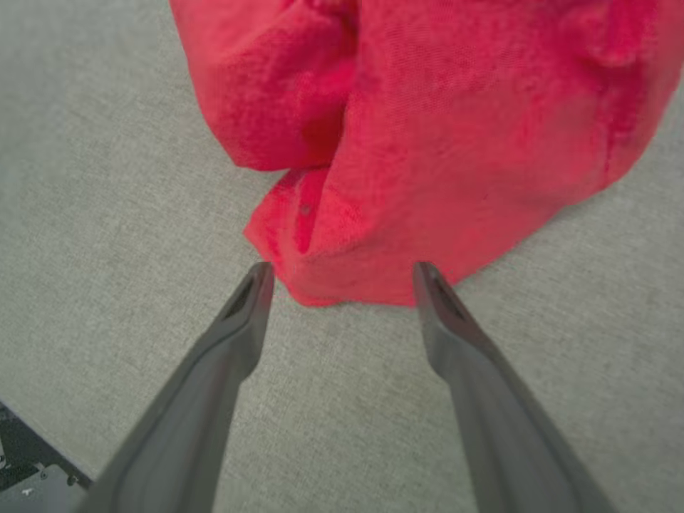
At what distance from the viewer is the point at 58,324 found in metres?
0.180

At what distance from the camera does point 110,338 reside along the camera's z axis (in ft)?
0.572

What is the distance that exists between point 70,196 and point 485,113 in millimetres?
216

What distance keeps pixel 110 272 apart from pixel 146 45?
144 millimetres

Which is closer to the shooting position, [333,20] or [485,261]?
[333,20]

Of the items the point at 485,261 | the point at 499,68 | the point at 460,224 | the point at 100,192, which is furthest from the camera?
the point at 100,192

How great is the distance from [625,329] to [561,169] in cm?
8.5

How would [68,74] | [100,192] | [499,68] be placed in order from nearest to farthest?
[499,68]
[100,192]
[68,74]

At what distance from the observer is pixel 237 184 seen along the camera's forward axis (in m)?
0.181

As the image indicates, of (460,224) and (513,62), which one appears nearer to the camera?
(513,62)

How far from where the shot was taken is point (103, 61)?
0.209 meters

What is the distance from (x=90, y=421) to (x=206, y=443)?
0.157m

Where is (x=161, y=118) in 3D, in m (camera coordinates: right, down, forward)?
(-0.104, -0.079, 0.195)

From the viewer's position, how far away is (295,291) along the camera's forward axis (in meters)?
0.152

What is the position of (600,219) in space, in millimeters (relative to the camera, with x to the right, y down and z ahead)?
(123, -18, 164)

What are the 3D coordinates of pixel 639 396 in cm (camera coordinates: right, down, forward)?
(12.8, 6.0, 14.6)

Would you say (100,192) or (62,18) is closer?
(100,192)

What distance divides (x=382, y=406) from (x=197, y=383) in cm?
10.7

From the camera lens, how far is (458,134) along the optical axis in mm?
99

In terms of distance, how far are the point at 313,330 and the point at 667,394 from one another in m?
0.157

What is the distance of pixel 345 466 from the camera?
0.152 m

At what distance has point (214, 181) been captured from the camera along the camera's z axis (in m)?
0.183

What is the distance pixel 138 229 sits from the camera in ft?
0.598
